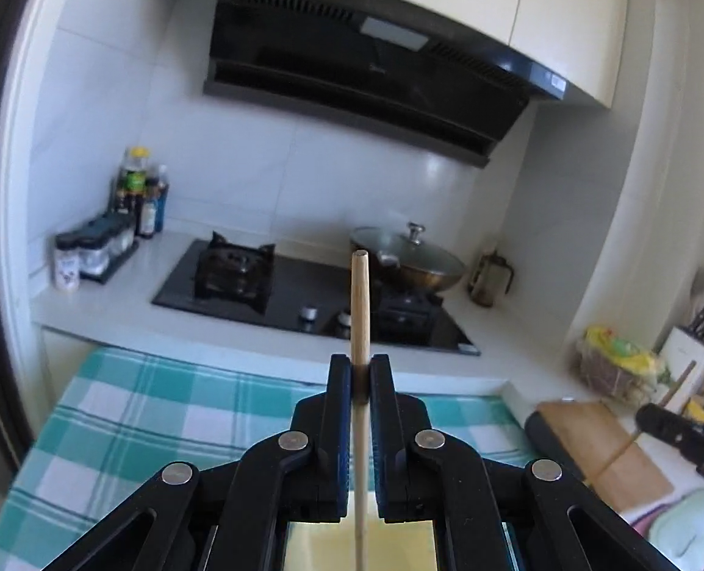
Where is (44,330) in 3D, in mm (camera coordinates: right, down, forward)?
(-618, 98, 569)

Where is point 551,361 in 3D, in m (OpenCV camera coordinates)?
(0.557, 0.218, 0.937)

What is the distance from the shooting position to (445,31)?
678 mm

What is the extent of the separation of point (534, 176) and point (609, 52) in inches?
20.12

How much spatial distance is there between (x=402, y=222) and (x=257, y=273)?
1.806 ft

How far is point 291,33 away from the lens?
0.77 m

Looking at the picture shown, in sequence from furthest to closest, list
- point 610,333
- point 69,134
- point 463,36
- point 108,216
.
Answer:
point 610,333 → point 108,216 → point 463,36 → point 69,134

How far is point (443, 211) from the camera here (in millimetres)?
1237

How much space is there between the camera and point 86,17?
438 millimetres

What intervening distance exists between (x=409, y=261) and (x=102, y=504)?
2.504 ft

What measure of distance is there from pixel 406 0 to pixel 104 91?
0.71 metres

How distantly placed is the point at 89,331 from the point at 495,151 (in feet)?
4.21

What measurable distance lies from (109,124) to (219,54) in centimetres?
33.3

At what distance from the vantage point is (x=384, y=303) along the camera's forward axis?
3.072 feet

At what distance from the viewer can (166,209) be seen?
41.92 inches

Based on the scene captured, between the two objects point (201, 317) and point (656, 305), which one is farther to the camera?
point (656, 305)

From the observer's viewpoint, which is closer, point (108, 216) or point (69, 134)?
point (69, 134)

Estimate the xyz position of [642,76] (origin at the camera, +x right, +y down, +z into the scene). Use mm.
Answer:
(781, -551, 665)

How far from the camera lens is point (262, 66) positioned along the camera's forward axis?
837 millimetres

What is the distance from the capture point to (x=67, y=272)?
58.8 centimetres

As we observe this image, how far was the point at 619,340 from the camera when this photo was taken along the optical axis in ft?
2.65

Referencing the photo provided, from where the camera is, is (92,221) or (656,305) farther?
(656,305)

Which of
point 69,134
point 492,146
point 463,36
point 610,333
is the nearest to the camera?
point 69,134
